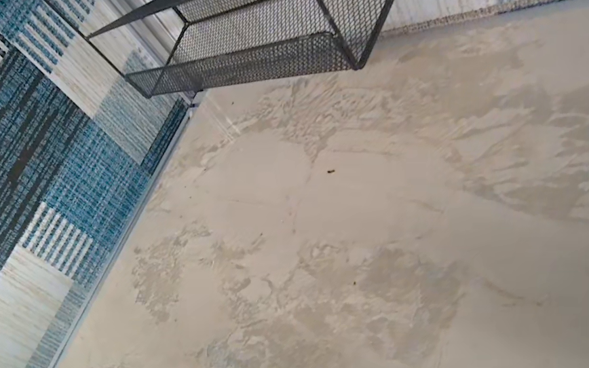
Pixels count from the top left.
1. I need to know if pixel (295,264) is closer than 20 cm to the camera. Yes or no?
No
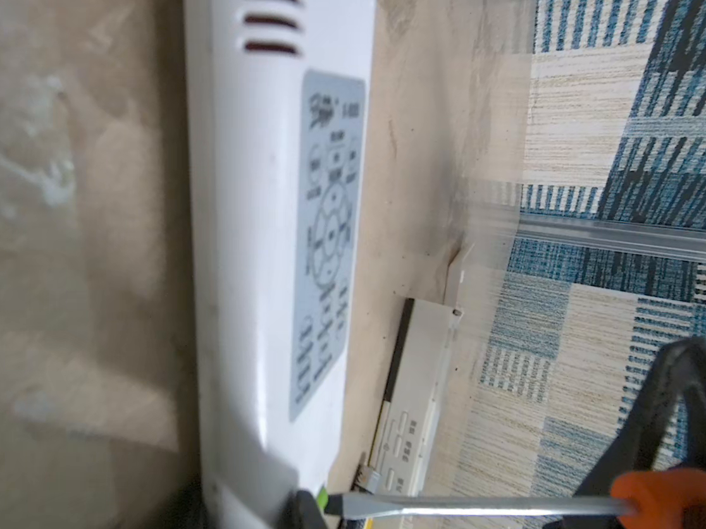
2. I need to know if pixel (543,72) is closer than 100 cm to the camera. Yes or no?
Yes
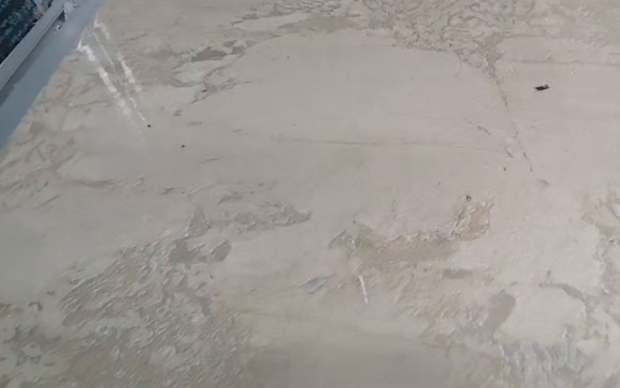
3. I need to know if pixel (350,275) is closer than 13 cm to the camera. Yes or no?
No
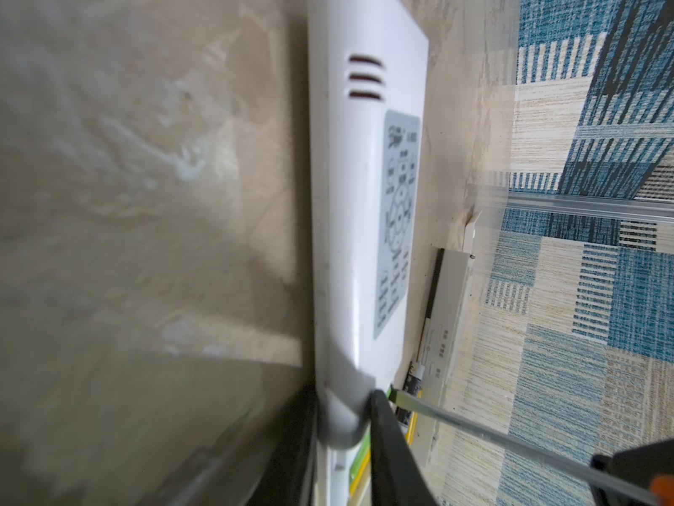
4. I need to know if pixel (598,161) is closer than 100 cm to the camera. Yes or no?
Yes
